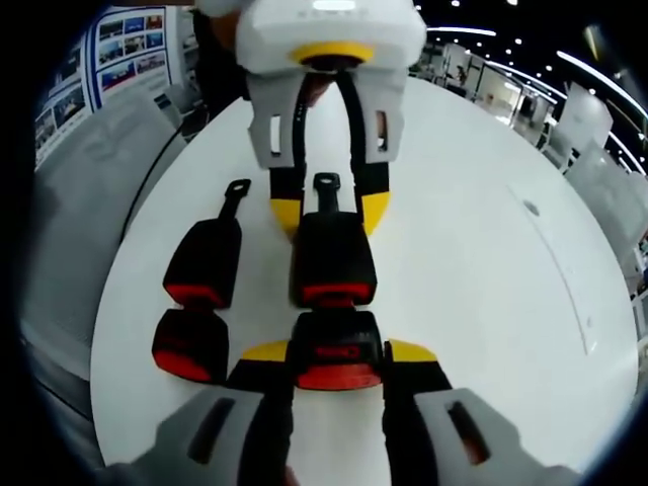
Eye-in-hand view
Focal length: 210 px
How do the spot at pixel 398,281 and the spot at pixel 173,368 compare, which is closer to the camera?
The spot at pixel 173,368.
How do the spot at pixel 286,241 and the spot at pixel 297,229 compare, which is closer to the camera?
The spot at pixel 297,229.
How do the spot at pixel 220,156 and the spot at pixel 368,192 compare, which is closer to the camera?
The spot at pixel 368,192.
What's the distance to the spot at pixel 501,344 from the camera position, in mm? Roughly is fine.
122 mm.
